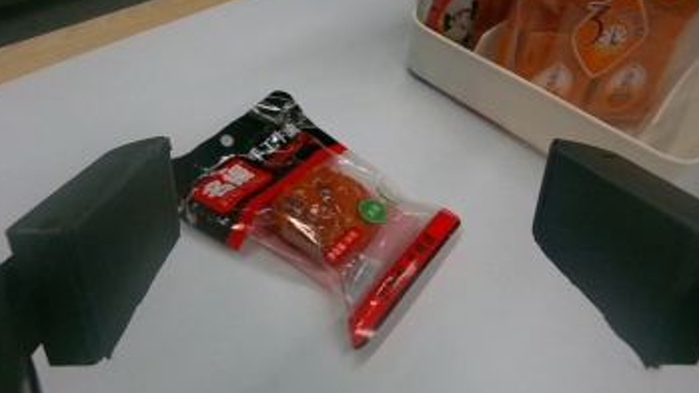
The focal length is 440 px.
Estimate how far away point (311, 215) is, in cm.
24.2
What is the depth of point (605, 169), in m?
0.081
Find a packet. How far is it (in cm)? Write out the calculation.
Pixel: (275, 187)
Edge pixels: (211, 136), (412, 286)
Size in pixels = √((412 − 211)² + (286 − 136)²) = 251 px
Real size ≈ 15.5 cm
Depth = focal length × real size / size in pixels = 440 × 15.5 / 251 = 27.2 cm
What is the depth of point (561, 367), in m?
0.223
